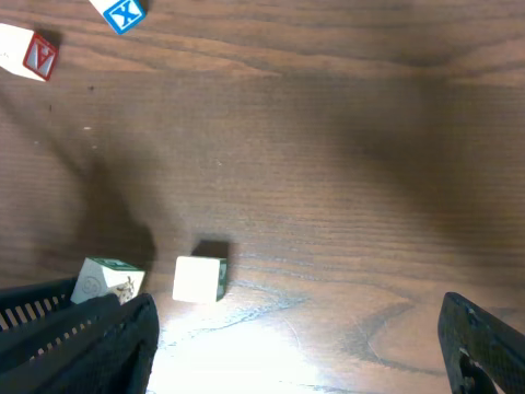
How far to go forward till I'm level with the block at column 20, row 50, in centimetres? Around 22.3 centimetres
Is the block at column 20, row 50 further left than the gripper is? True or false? True
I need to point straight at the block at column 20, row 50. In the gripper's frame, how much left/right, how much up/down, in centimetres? Left: 21.4 centimetres, up: 6.0 centimetres
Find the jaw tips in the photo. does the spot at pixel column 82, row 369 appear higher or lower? Lower
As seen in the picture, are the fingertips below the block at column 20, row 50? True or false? True
